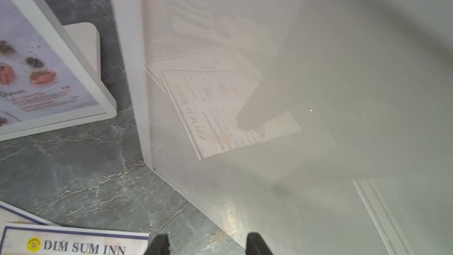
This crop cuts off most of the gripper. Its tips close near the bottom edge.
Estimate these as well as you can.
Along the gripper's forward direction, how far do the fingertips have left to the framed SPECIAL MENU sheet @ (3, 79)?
88 mm in the pointing direction.
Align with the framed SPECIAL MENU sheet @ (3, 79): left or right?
That's left.
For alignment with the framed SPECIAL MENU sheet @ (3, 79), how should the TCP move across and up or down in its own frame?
Go 146 mm left and 51 mm up.
